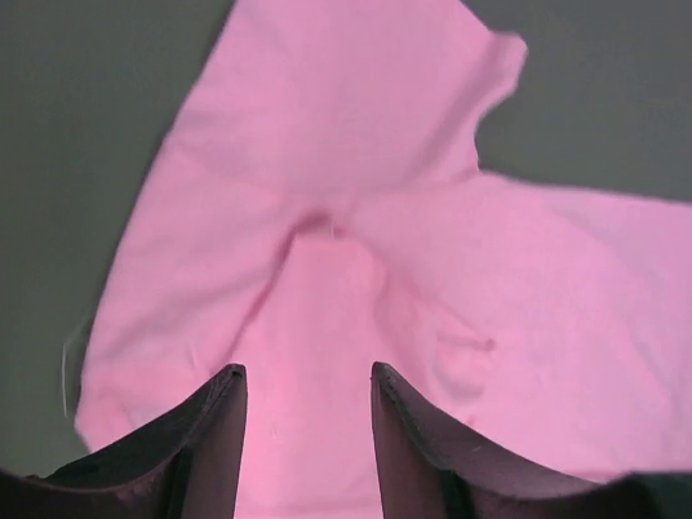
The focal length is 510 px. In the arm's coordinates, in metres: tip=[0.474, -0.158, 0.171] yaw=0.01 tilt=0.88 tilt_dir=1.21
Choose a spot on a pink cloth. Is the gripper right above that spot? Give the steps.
Pink cloth: pixel (320, 231)
Spot straight below the gripper: (206, 328)
Gap right in the picture ≈ 0.069 m
Gap up in the picture ≈ 0.055 m
Picture right, in the arm's axes = (cos(yaw), sin(yaw)) = (cos(0.01), sin(0.01)) = (1.000, 0.010)
Picture up, in the arm's axes = (-sin(yaw), cos(yaw)) = (-0.010, 1.000)
Move = gap right × picture right + gap up × picture up = 0.069 × (1.000, 0.010) + 0.055 × (-0.010, 1.000) = (0.068, 0.056) m
New position = tip + move = (0.474, -0.158) + (0.068, 0.056) = (0.542, -0.102) m
Length of the move = √(0.068² + 0.056²) = 0.088 m
Lined up (within 0.02 m)? 0.088 ≥ 0.02, so no
